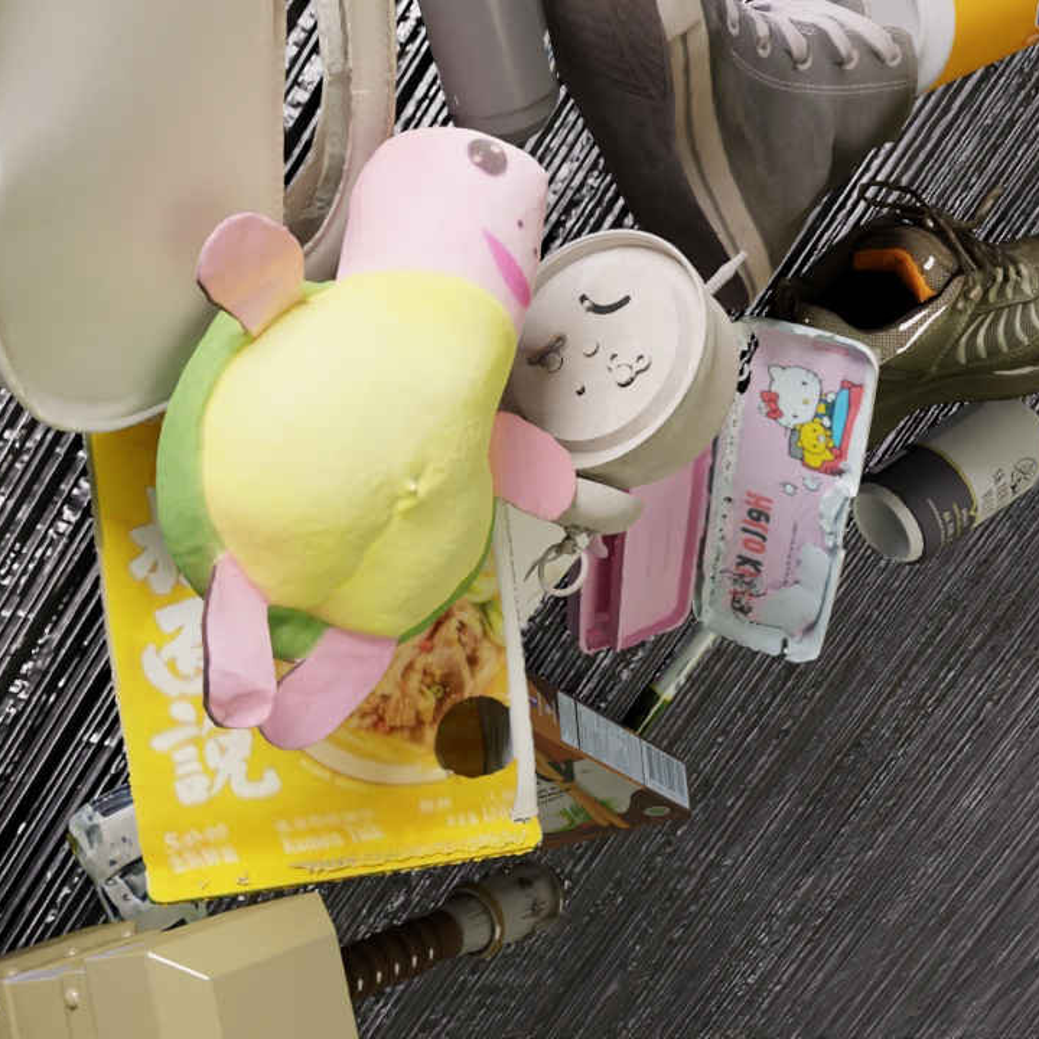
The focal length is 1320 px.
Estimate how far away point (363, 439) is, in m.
0.425
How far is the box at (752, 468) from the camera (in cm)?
68.2
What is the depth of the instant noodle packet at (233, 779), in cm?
54.2
